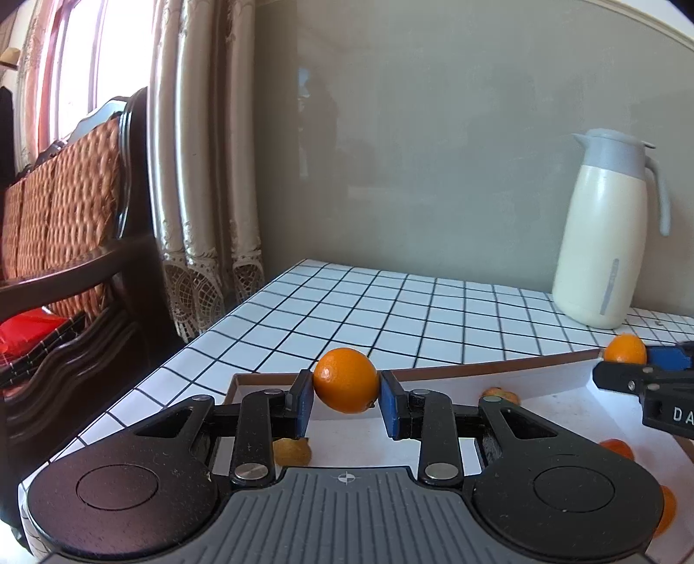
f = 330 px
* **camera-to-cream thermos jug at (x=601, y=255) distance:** 33 centimetres.
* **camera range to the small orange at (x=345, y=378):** 14 centimetres.
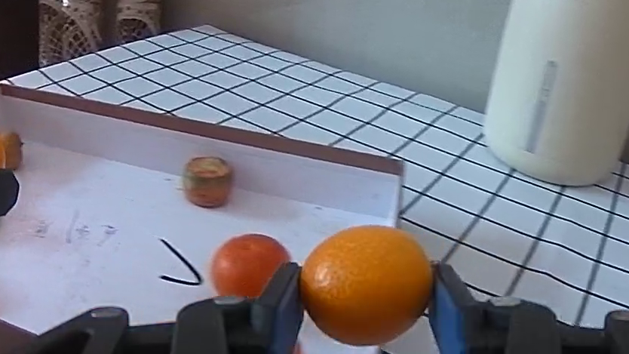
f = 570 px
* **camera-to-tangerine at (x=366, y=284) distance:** 13 centimetres.
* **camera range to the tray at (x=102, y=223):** 33 centimetres.
